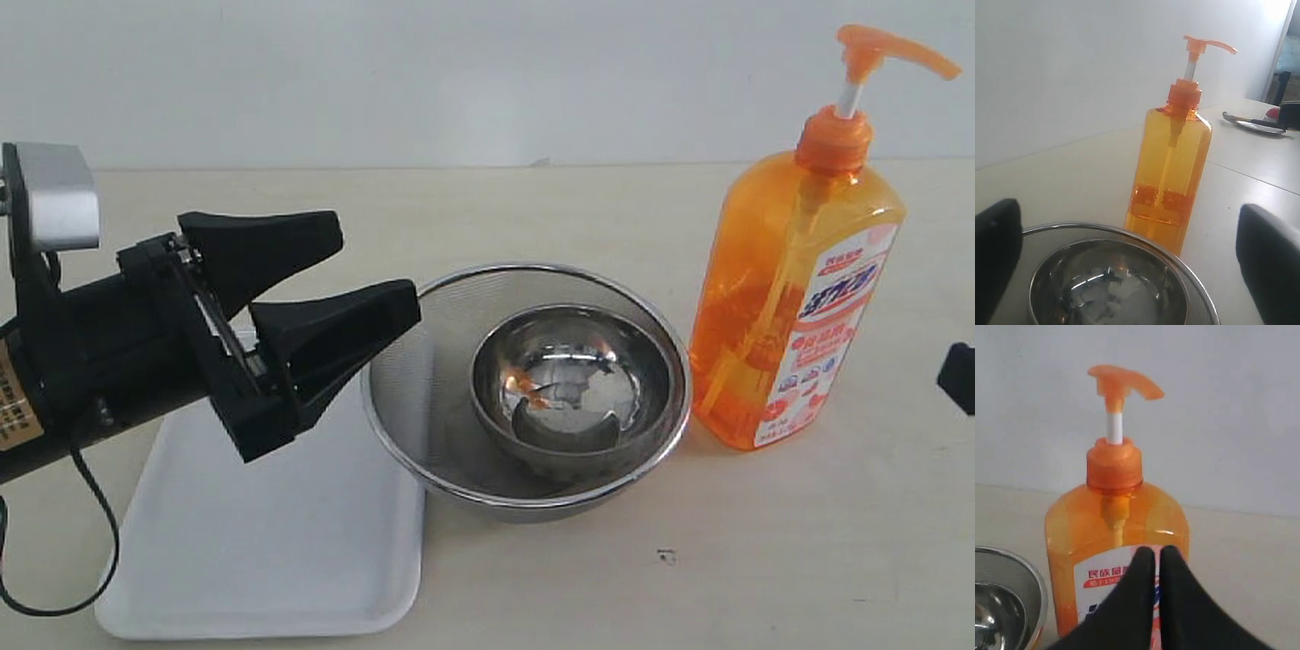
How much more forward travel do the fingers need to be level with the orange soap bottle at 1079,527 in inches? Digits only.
3.2
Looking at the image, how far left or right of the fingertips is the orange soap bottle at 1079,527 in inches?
1.9 to the left
